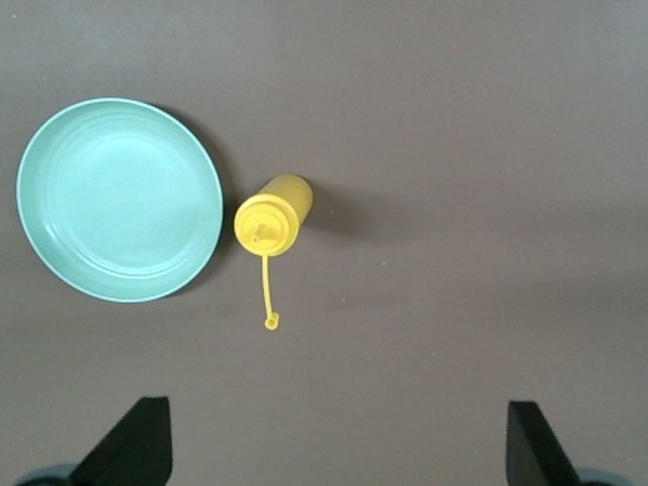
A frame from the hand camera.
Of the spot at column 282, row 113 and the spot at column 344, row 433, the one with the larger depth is the spot at column 344, row 433.
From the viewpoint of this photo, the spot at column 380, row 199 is 558mm away.
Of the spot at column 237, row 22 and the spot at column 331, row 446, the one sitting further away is the spot at column 331, row 446.
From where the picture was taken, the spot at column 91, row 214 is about 592mm away.
